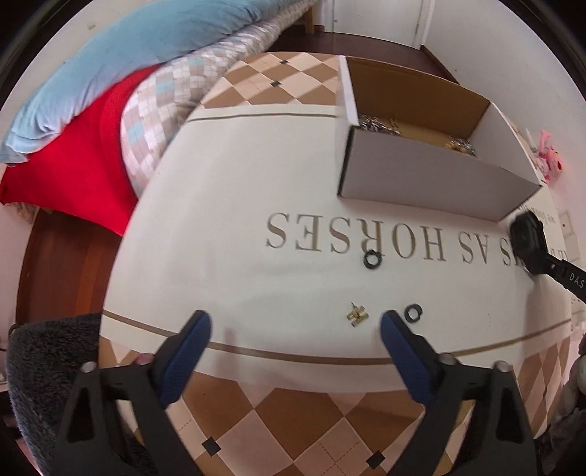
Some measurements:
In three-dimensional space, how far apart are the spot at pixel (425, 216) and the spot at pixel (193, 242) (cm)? 19.1 centimetres
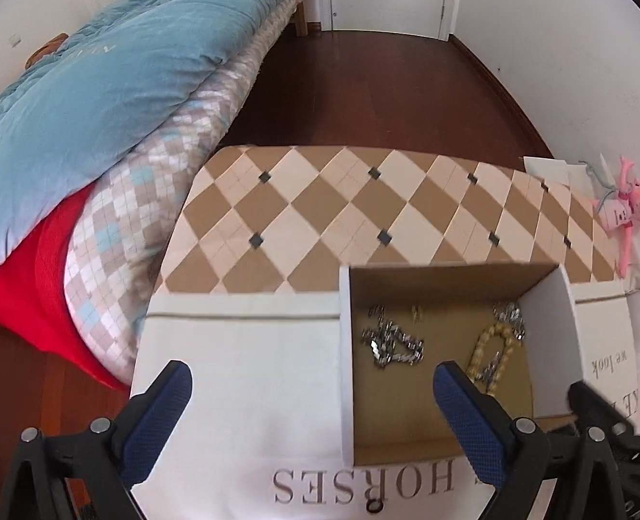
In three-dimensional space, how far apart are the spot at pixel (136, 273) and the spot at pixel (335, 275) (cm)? 21.8 centimetres
